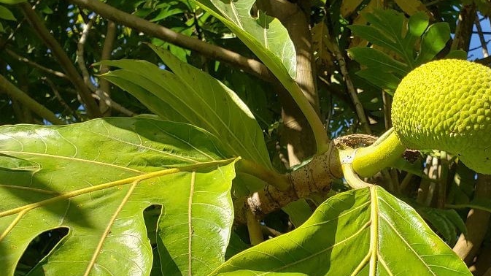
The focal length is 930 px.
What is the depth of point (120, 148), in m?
0.819
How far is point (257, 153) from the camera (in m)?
0.938
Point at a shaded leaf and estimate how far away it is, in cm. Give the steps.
Location: (193, 102)
Edges: (107, 61), (271, 162)
Span in pixels = √((271 - 107)² + (162 - 61)²) = 193 px
Real span ≈ 19.0 cm
Distance from the camera = focal length × real span / span in pixels = 930 × 19.0 / 193 = 91.6 cm
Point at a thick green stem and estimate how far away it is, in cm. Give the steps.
Location: (263, 174)
Edges: (237, 162), (289, 185)
Span in pixels = √((289 - 237)² + (185 - 162)²) = 57 px
Real span ≈ 5.5 cm
Distance from the camera = focal length × real span / span in pixels = 930 × 5.5 / 57 = 89.7 cm
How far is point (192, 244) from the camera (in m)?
0.766
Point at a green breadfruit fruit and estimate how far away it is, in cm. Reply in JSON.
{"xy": [460, 113], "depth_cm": 77.4}
